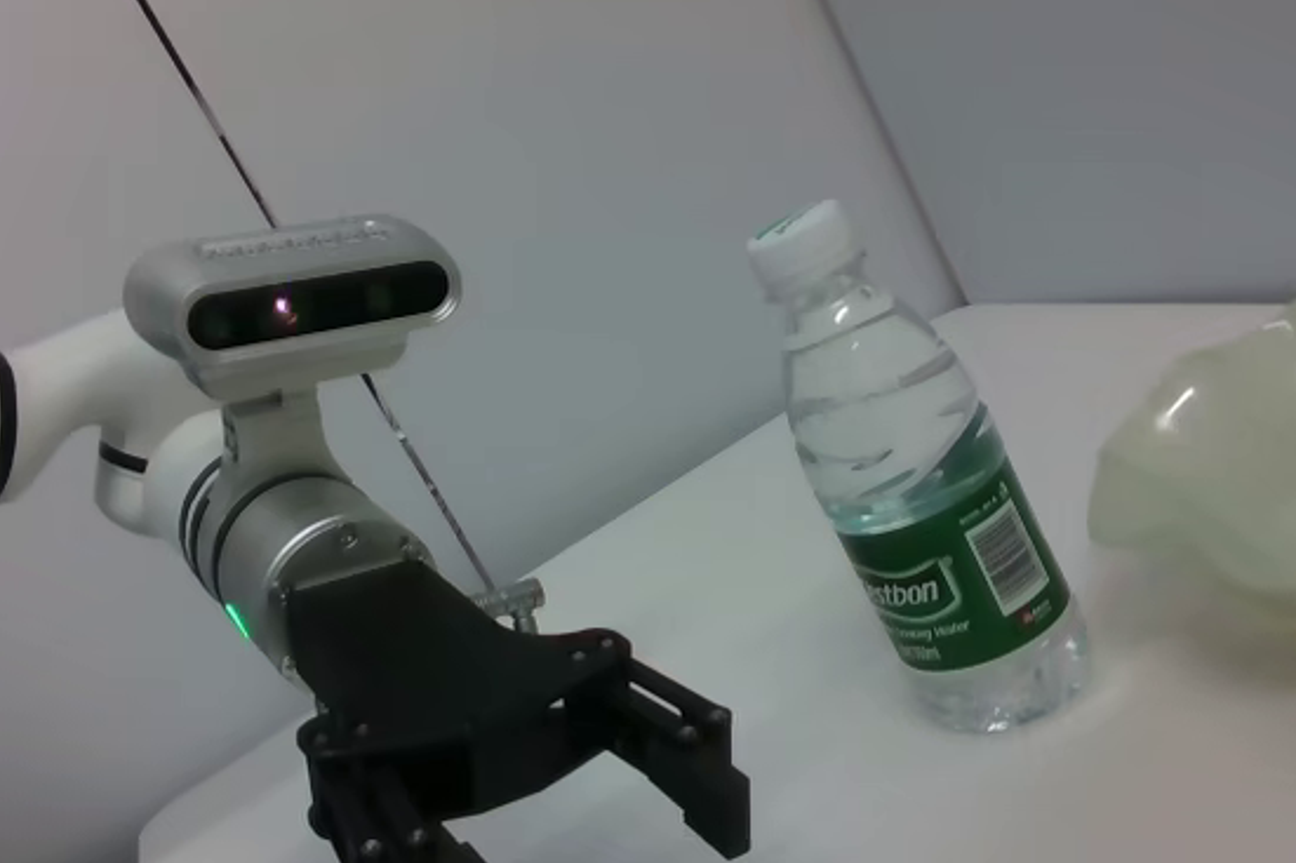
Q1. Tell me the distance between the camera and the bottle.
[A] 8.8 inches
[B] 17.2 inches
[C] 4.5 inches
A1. B

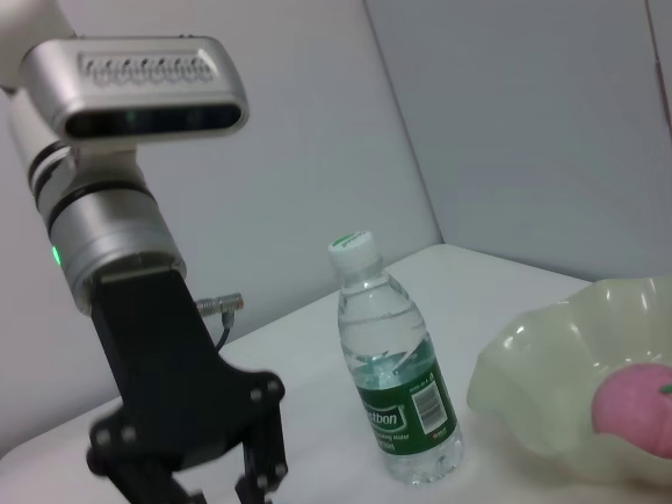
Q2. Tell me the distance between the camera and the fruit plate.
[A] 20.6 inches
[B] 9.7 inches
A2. A

